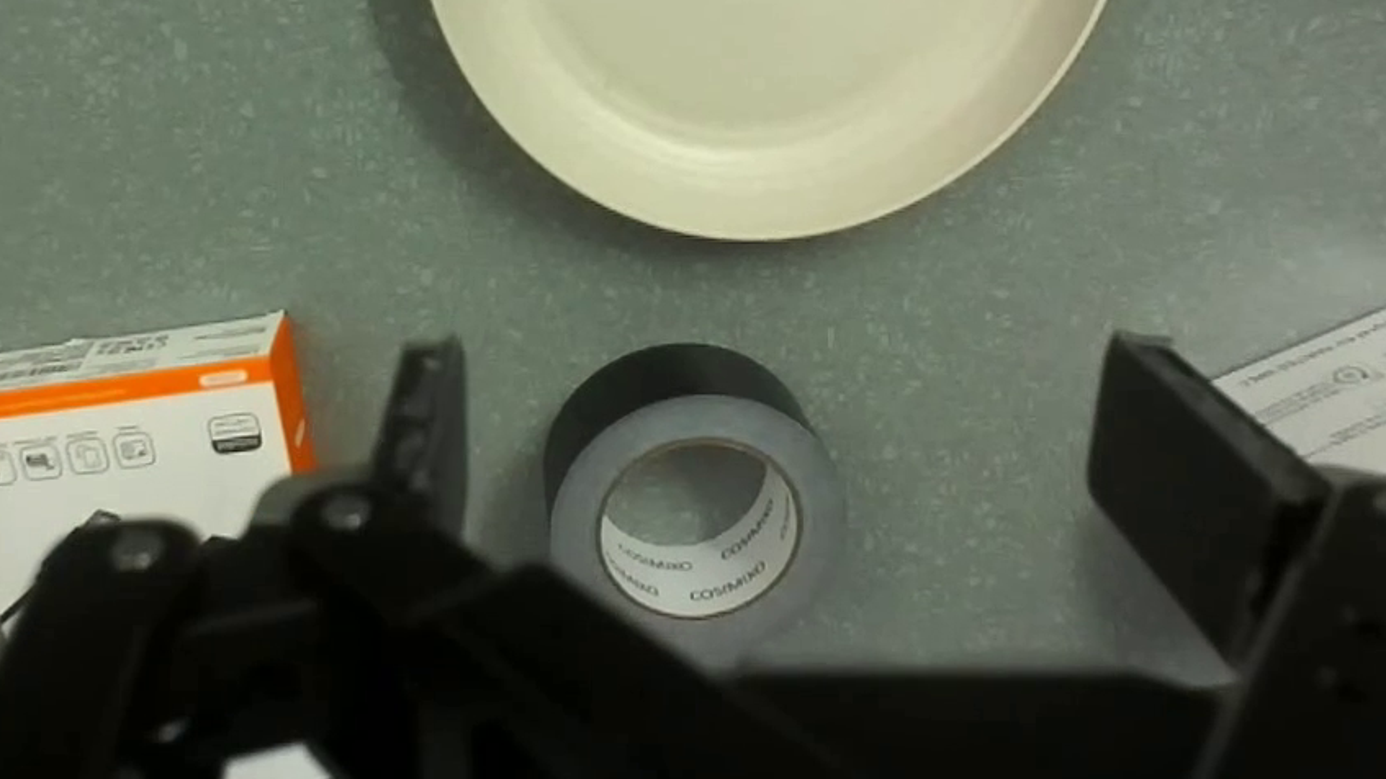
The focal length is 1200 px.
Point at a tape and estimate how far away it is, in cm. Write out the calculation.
Pixel: (688, 393)
Opposite edges: (569, 397), (819, 588)
Size in the image = sqrt((819 - 569)^2 + (588 - 397)^2) = 315 px
Real size ≈ 12.5 cm
Depth = focal length * real size / size in the image = 1200 * 12.5 / 315 = 47.6 cm
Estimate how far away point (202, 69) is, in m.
0.47
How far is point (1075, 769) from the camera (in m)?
0.09
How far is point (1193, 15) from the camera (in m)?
0.46
